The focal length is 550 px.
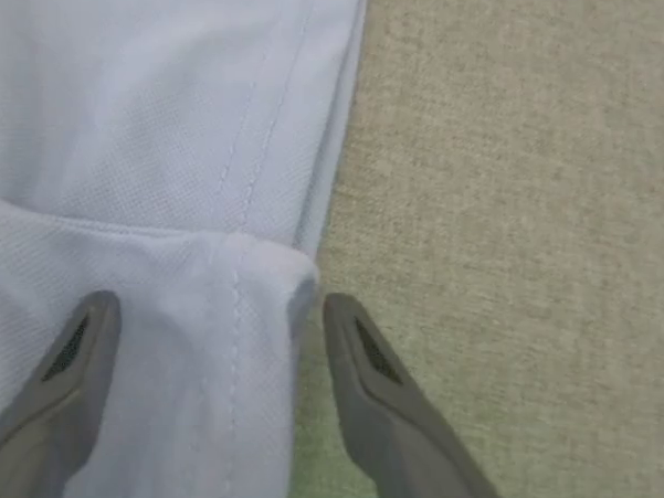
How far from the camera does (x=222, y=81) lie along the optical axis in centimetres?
12.1

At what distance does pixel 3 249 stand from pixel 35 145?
0.023 m

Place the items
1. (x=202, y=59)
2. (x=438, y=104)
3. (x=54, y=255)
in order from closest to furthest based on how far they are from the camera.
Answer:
(x=54, y=255)
(x=202, y=59)
(x=438, y=104)

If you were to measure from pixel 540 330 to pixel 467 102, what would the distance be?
59 mm

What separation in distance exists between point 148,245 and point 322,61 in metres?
0.062

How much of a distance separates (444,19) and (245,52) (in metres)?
0.061

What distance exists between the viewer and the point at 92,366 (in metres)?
0.081

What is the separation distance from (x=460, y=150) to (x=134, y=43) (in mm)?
83

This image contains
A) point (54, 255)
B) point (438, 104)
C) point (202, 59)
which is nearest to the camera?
point (54, 255)

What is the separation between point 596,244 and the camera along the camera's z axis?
5.76 inches

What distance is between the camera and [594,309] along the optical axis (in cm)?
14.0

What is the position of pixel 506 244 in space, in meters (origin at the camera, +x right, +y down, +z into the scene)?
(0.040, -0.001, 0.138)

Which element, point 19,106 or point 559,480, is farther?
point 559,480

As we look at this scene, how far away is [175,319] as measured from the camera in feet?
0.332

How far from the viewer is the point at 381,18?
150 millimetres

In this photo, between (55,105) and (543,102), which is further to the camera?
(543,102)

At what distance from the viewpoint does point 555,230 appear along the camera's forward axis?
14.4cm

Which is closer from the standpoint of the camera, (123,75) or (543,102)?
(123,75)

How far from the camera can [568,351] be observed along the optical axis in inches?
5.31

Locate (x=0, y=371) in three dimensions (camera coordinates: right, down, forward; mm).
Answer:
(-59, 22, 90)

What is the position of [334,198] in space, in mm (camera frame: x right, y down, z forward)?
(0, -12, 128)

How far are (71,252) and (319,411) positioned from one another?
59 mm

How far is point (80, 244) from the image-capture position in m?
0.100
